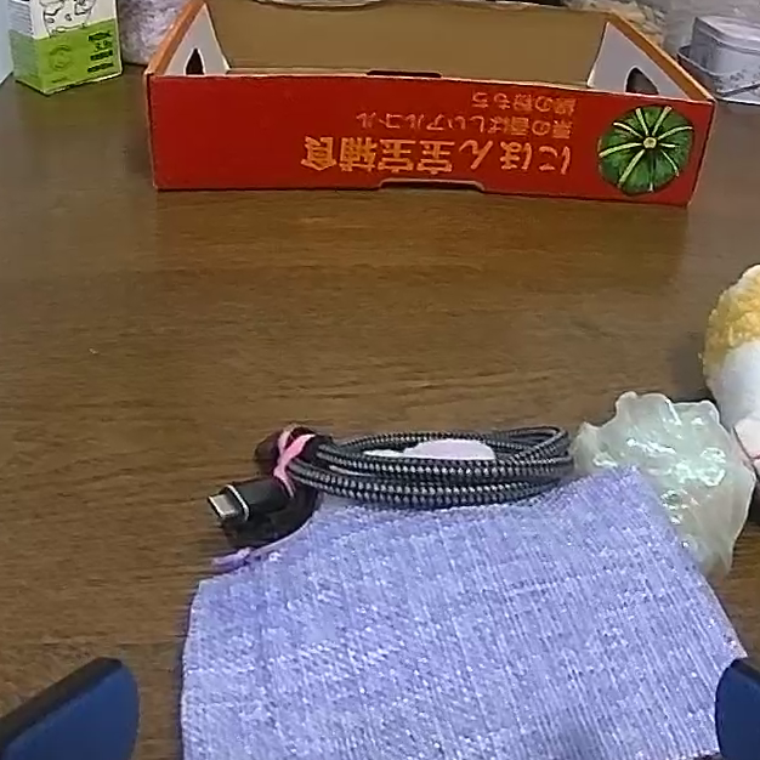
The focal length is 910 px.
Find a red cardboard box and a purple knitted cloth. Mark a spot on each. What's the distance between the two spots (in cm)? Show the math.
Red cardboard box: at (543, 101), depth ≈ 48.1 cm
Purple knitted cloth: at (381, 671), depth ≈ 22.1 cm
Offset across the image ≈ 26.0 cm
Depth offset = 48.1 - 22.1 = 26.0 cm
Total distance = √(offset across the image² + depth offset²) = √(26.0² + 26.0²) = 36.8 cm
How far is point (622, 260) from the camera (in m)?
0.471
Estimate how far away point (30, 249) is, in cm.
44.1
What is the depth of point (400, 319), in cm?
41.0
